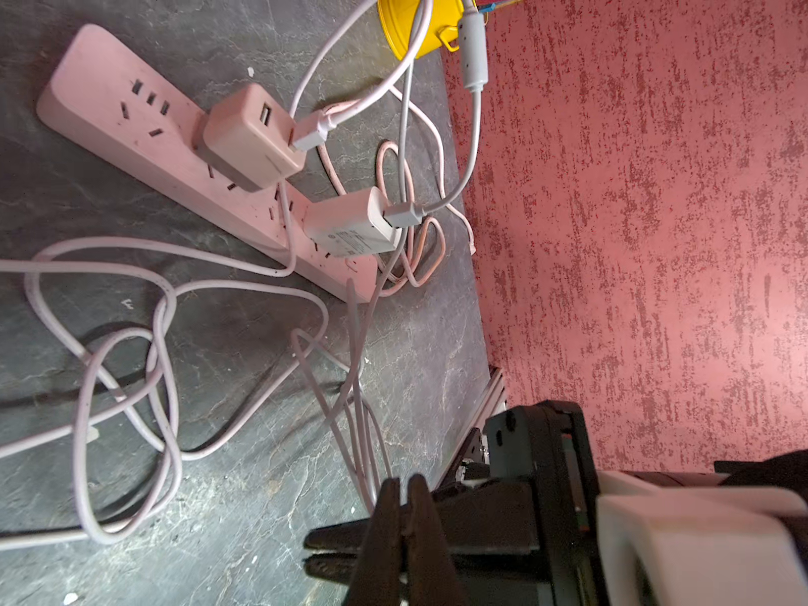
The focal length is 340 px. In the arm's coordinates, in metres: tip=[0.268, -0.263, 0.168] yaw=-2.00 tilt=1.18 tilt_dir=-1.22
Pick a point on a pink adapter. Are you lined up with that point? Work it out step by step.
Pink adapter: pixel (250, 136)
Where the gripper would land, going straight down: (134, 447)
Offset right in the picture ≈ -0.003 m
Offset up in the picture ≈ 0.141 m
Picture right, in the arm's axes = (cos(yaw), sin(yaw)) = (cos(-2.00), sin(-2.00)) = (-0.416, -0.909)
Picture up, in the arm's axes = (-sin(yaw), cos(yaw)) = (0.909, -0.416)
Move = offset right × picture right + offset up × picture up = -0.003 × (-0.416, -0.909) + 0.141 × (0.909, -0.416) = (0.129, -0.056) m
New position = tip + move = (0.268, -0.263) + (0.129, -0.056) = (0.397, -0.319) m
Distance to move = √(0.129² + (-0.056)²) = 0.141 m
Lined up (within 0.02 m)? 0.141 ≥ 0.02, so no
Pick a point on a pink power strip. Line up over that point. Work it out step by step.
Pink power strip: pixel (131, 120)
Where the gripper would land, going straight down: (134, 447)
Offset right in the picture ≈ -0.037 m
Offset up in the picture ≈ 0.143 m
Picture right, in the arm's axes = (cos(yaw), sin(yaw)) = (cos(-2.00), sin(-2.00)) = (-0.416, -0.909)
Picture up, in the arm's axes = (-sin(yaw), cos(yaw)) = (0.909, -0.416)
Move = offset right × picture right + offset up × picture up = -0.037 × (-0.416, -0.909) + 0.143 × (0.909, -0.416) = (0.145, -0.026) m
New position = tip + move = (0.268, -0.263) + (0.145, -0.026) = (0.413, -0.289) m
Distance to move = √(0.145² + (-0.026)²) = 0.147 m
Lined up already (within 0.02 m)? 0.147 ≥ 0.02, so no
